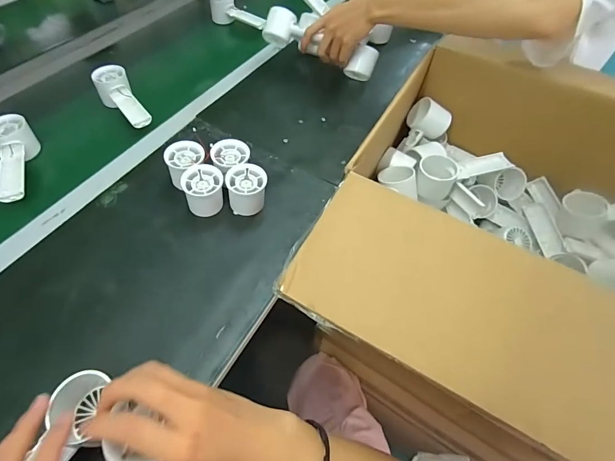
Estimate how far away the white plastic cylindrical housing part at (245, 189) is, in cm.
51.6
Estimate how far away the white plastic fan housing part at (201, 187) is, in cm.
50.9
